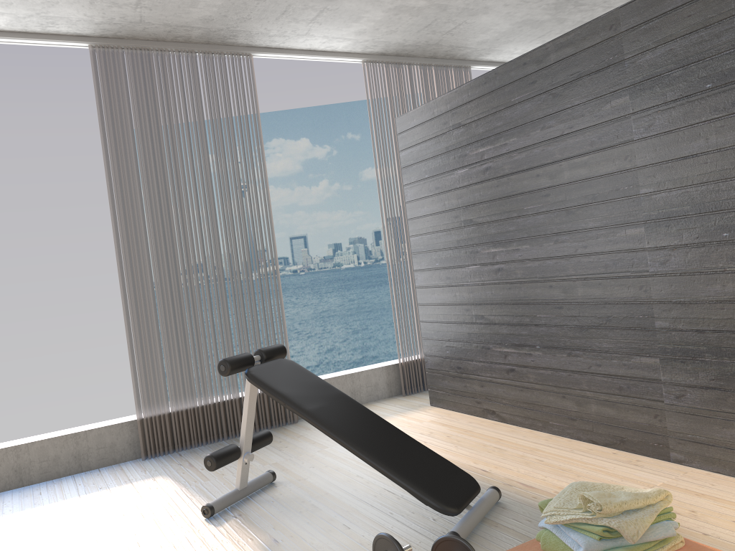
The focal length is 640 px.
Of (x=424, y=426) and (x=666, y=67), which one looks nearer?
(x=666, y=67)

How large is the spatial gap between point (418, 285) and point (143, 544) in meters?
2.57

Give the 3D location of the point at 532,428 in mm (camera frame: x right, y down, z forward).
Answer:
(981, 912, 3790)

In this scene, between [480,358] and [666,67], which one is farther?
[480,358]

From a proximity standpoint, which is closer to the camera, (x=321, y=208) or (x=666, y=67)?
(x=666, y=67)

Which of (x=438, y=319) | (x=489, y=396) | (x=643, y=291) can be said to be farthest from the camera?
(x=438, y=319)

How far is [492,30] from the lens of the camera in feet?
16.0

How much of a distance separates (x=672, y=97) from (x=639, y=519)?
1773 mm

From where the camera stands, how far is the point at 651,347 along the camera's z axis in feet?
9.87

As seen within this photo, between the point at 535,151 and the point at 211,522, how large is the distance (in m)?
2.53

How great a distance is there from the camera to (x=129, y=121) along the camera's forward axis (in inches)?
166

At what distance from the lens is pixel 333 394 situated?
2.99 metres

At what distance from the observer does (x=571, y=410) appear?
11.5ft

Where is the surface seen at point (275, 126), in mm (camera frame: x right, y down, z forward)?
(-4903, -7917, 33836)

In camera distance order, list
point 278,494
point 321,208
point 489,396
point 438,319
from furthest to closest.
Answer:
point 321,208 → point 438,319 → point 489,396 → point 278,494

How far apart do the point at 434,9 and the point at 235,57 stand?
4.76 ft

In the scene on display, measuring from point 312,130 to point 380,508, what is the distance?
1272 inches

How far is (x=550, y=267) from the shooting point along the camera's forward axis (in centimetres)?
351

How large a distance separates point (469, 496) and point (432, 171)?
2.40 metres

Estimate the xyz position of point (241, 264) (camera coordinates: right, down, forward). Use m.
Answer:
(-0.90, -0.08, 4.54)

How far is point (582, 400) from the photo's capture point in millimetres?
3422

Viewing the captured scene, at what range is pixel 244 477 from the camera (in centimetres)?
318

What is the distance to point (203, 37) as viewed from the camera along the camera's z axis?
170 inches
